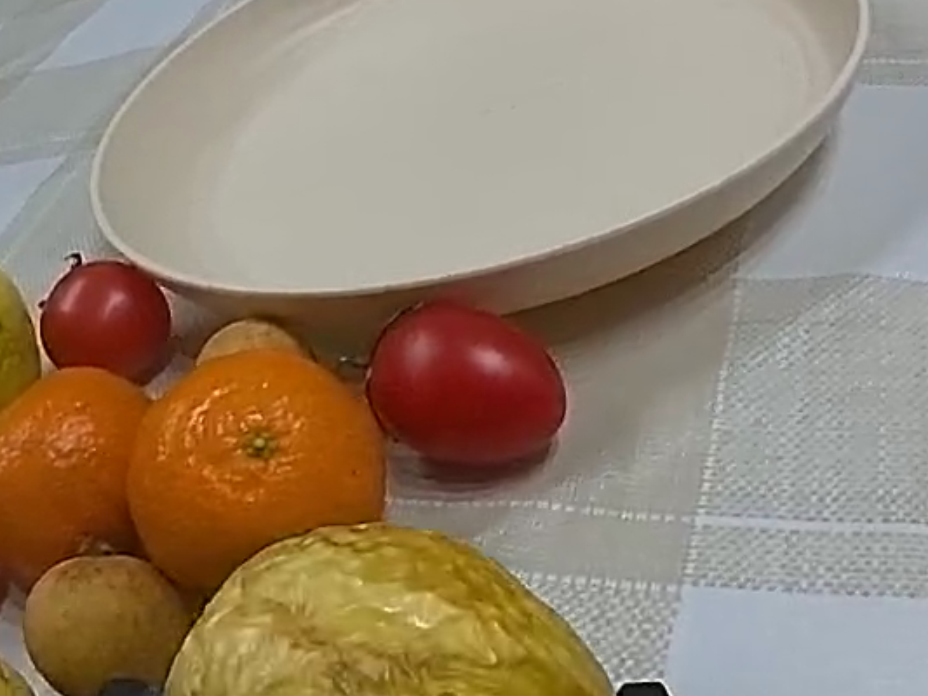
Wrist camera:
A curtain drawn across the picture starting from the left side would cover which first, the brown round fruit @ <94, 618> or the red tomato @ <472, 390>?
the brown round fruit
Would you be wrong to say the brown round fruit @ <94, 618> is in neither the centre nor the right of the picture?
no
